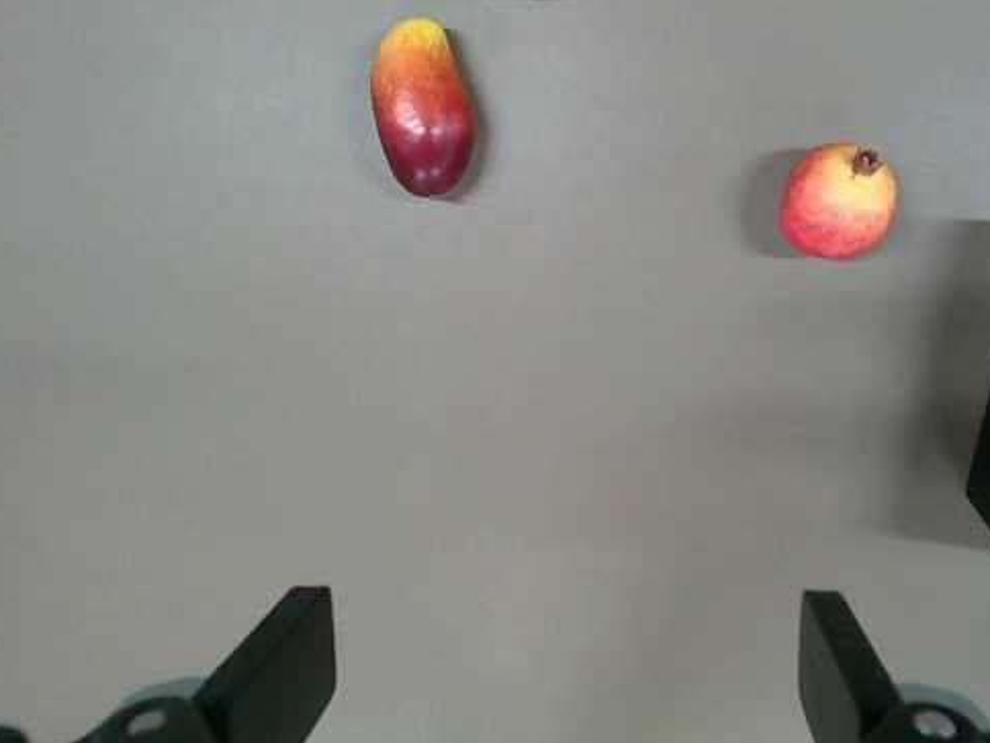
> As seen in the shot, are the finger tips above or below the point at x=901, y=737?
In the shot, the finger tips are above the point at x=901, y=737.
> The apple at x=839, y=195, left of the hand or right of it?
I'd say right.
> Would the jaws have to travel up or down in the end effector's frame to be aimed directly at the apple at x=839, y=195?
Go up.
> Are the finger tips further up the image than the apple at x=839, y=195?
No.
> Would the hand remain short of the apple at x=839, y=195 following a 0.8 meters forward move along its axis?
No.
